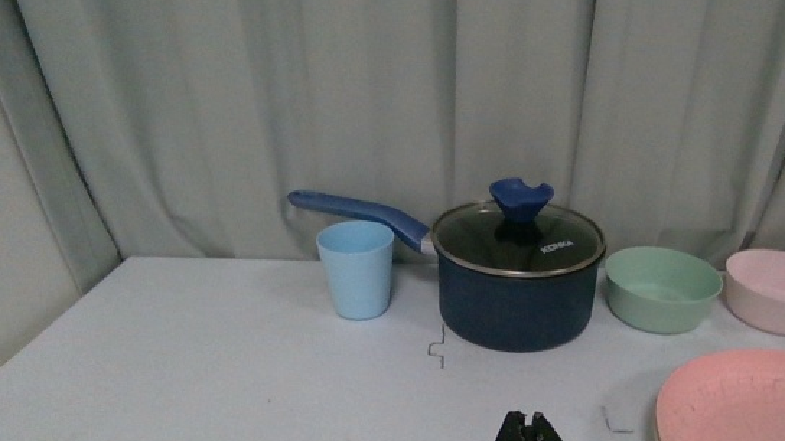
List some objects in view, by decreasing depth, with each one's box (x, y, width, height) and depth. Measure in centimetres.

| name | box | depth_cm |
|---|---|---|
| green bowl | [605, 246, 118, 88] | 64.7 |
| blue cup | [316, 220, 78, 100] | 54.3 |
| dark blue saucepan | [287, 179, 319, 173] | 53.2 |

